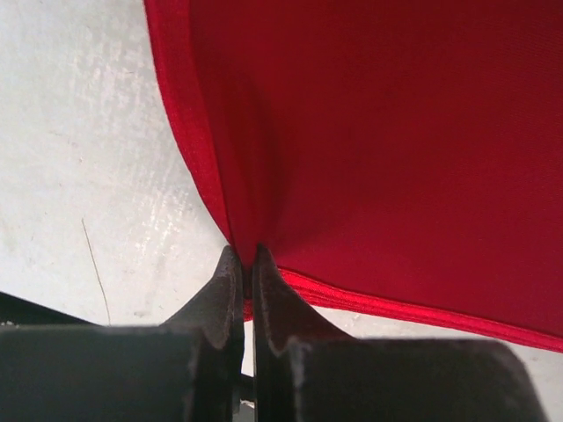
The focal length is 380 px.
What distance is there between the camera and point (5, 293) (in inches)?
7.35

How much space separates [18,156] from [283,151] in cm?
9.6

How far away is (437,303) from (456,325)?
1.7 cm

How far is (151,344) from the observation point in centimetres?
3.2

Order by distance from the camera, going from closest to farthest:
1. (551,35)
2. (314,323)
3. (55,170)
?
1. (314,323)
2. (551,35)
3. (55,170)

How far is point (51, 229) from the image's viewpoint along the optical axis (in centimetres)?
15.2

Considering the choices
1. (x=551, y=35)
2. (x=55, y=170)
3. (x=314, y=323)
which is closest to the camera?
(x=314, y=323)

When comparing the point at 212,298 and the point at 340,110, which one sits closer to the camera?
the point at 212,298

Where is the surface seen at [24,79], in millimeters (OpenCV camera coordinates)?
(-80, -41, 112)

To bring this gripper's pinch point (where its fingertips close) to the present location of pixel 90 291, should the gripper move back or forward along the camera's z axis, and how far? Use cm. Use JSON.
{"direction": "forward", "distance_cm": 2.7}

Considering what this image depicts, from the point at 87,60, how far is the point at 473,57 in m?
0.109

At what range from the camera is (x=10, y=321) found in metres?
0.197

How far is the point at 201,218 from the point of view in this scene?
143mm

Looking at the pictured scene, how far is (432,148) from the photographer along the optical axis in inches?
4.80

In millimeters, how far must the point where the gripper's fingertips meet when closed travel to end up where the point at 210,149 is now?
47

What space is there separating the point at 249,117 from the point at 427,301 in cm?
11.1

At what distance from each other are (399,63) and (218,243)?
3.57 inches

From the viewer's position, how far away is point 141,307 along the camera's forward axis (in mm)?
181

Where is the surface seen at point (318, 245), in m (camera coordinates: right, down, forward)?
(0.014, 0.013, 0.149)

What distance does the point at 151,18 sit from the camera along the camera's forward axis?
0.326ft

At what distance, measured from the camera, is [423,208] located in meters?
0.137

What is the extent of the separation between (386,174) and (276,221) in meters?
0.042

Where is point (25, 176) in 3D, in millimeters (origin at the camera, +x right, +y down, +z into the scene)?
(-96, -13, 135)

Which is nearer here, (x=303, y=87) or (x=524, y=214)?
(x=303, y=87)

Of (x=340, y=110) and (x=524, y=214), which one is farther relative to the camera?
(x=524, y=214)

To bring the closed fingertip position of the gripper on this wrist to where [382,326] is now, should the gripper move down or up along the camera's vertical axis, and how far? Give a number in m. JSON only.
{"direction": "down", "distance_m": 0.037}

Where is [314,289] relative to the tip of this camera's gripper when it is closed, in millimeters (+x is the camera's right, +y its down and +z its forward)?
(27, 16, 12)
